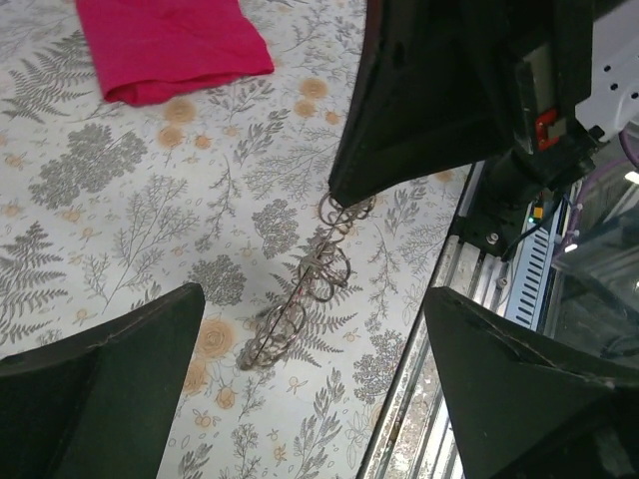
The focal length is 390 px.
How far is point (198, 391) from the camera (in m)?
0.361
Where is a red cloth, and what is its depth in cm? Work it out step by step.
Location: (158, 50)
Edges: (91, 52), (267, 52)
Size in pixels = 267 - 91 = 176 px
Physical size ≈ 22.0 cm
Distance = focal length * physical size / size in pixels = 390 * 22.0 / 176 = 48.8 cm
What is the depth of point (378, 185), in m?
0.179
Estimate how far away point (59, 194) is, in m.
0.416
